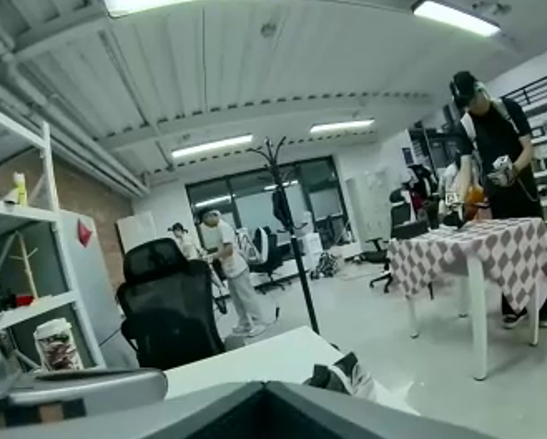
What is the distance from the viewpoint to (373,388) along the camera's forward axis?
0.945 ft

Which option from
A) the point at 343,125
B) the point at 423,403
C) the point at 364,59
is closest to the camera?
the point at 423,403

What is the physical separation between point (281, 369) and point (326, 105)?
398.4 cm

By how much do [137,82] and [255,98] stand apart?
5.219ft

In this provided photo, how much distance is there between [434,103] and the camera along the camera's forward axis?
13.988 feet

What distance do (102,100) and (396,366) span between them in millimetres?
3616

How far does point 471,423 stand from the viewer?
28.76 inches

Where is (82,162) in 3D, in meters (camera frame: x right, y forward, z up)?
(-2.309, 2.652, 0.775)

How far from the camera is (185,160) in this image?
4608 mm

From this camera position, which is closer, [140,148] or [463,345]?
[463,345]

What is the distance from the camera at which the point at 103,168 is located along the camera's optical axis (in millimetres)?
3034

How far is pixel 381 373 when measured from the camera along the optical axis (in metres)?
1.358

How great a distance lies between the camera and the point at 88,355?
1.070 meters

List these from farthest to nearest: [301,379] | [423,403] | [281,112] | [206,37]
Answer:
[281,112] > [206,37] > [423,403] > [301,379]

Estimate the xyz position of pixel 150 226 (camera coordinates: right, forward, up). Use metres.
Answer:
(-1.877, 3.626, -0.076)

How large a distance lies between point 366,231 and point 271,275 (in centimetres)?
220.1

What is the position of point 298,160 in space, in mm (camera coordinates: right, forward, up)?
(508, 5177, 1219)

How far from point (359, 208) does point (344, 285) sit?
208.3 cm

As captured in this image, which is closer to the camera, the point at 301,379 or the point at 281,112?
the point at 301,379

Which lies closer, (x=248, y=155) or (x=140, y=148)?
(x=140, y=148)

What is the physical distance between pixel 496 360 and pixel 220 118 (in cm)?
382.2

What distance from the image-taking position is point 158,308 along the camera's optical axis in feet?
3.818

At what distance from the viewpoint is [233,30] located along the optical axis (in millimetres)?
2082
